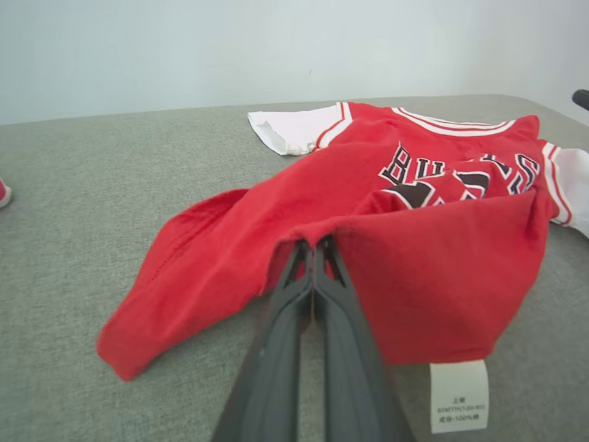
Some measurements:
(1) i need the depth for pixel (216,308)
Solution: That's 0.156m.
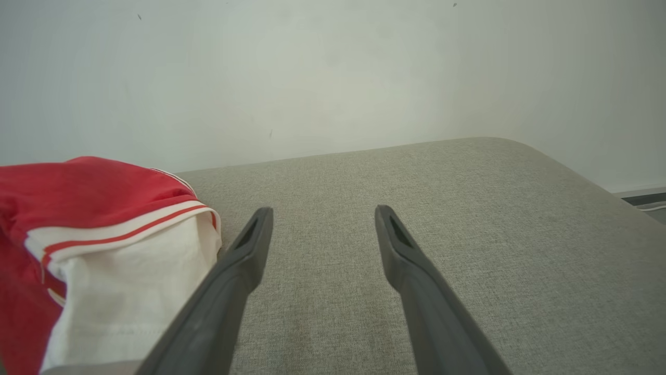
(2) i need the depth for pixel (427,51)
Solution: That's 0.464m.
